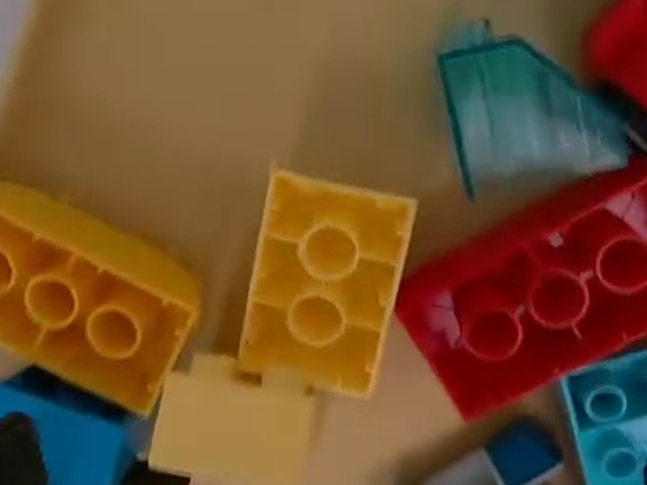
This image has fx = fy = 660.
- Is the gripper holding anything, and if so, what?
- Nothing that can be seen
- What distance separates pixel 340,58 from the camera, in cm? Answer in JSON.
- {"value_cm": 15.9}
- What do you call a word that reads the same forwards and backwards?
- A palindrome
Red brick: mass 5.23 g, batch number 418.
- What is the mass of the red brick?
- 5.23 g
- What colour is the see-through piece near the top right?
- The see-through piece is teal.
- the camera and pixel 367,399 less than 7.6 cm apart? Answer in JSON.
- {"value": false}
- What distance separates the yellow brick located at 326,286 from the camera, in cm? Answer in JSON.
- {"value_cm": 15.6}
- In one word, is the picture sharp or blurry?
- Blurry
